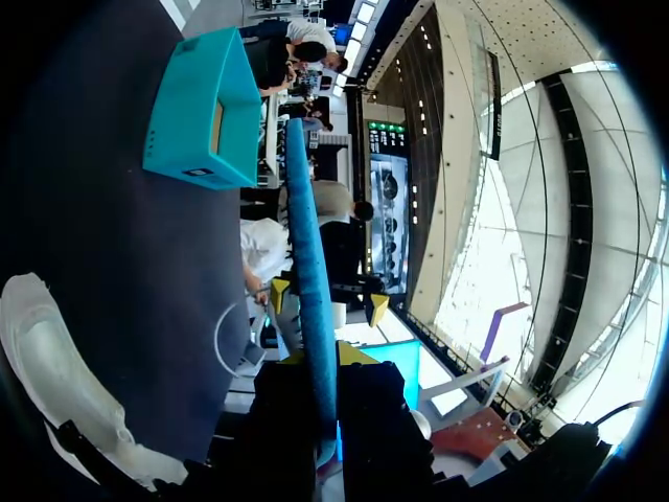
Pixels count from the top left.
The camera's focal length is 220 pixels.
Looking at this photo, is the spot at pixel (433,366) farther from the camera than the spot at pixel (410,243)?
No.
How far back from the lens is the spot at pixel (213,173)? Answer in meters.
0.38m.
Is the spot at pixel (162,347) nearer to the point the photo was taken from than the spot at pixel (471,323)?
Yes.
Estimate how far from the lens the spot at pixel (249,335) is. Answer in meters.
0.96m.
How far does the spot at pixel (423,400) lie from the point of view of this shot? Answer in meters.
1.73m.
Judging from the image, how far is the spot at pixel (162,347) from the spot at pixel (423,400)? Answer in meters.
2.27m.
